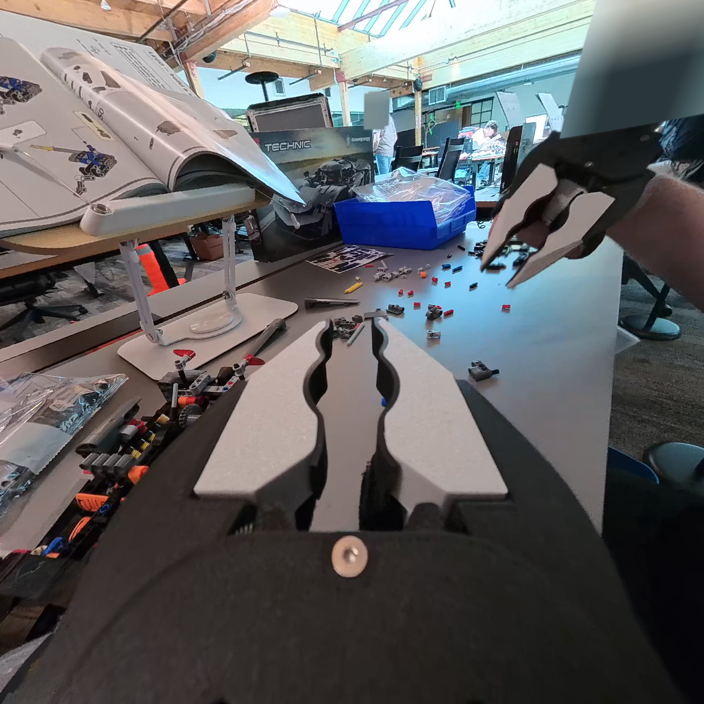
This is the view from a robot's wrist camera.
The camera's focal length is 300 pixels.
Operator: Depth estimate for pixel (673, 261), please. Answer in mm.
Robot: I'd estimate 311 mm.
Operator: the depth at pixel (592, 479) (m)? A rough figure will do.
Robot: Around 0.19 m.
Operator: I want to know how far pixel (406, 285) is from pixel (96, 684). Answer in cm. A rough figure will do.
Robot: My estimate is 51 cm.
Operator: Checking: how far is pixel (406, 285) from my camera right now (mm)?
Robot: 506 mm from the camera.
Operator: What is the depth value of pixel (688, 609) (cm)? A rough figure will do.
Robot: The depth is 18 cm.
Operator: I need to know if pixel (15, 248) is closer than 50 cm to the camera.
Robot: yes
